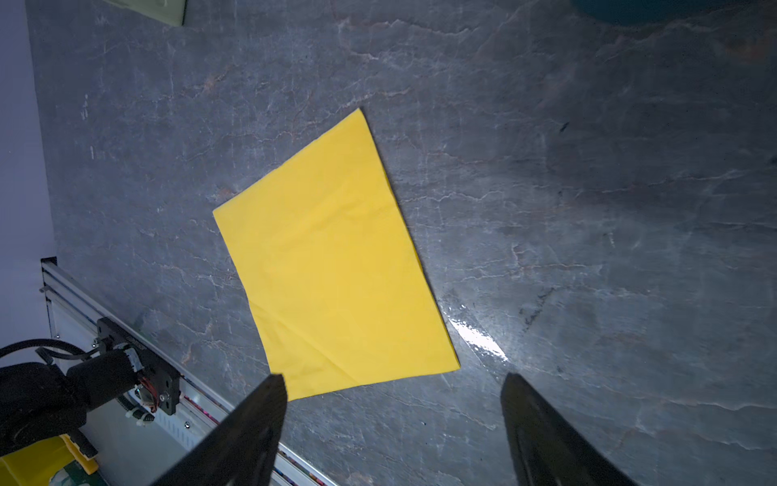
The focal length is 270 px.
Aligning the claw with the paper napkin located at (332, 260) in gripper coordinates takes 5 cm to the left and 4 cm down.
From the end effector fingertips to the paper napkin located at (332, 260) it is 16 cm.
